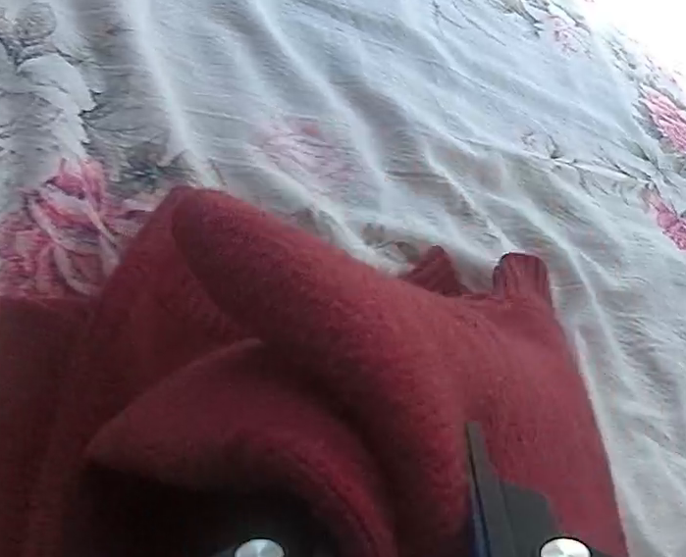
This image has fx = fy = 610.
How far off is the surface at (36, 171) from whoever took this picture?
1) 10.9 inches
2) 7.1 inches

1

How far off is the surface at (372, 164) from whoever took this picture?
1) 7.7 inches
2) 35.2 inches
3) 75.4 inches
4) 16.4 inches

4

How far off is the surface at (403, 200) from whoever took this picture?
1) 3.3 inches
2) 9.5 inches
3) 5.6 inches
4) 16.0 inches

4

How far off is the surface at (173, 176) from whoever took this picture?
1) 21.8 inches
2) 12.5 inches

2

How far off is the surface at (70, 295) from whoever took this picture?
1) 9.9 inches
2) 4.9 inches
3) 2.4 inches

1

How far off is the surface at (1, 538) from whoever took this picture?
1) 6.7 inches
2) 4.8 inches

1

